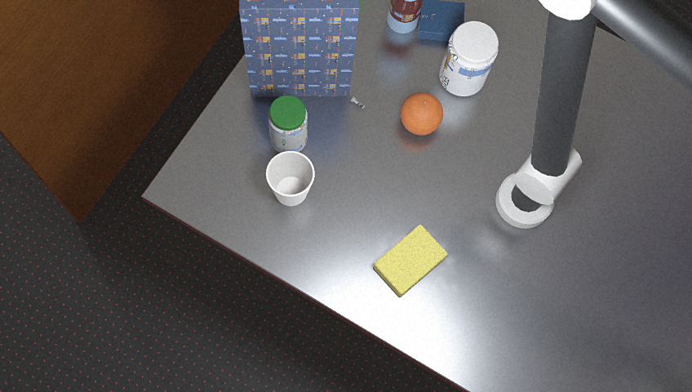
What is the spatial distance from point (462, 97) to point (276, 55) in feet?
1.26

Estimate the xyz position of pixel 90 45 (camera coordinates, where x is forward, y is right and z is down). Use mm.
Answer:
(1776, -549, -324)

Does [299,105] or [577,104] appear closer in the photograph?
[577,104]

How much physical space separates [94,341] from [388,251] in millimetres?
1030

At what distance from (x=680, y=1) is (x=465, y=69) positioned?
1.40m

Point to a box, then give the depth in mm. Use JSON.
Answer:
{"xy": [440, 19], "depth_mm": 1597}

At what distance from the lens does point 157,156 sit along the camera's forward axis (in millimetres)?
2290

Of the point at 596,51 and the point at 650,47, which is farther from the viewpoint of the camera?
the point at 596,51

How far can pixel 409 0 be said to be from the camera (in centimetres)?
150.4

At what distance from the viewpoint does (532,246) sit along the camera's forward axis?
4.871ft

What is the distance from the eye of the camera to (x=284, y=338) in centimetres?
214.2

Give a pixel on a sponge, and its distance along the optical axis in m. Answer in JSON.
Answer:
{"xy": [410, 260], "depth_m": 1.428}

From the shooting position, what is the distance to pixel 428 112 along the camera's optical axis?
1483 mm

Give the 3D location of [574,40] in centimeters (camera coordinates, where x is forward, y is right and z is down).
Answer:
(100.9, 28.0, -19.0)

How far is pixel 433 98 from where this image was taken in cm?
149.8

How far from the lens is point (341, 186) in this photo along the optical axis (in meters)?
1.50

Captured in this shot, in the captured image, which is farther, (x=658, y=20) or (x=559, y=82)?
(x=559, y=82)

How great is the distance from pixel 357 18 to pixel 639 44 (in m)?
0.50

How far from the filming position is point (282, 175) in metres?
1.49
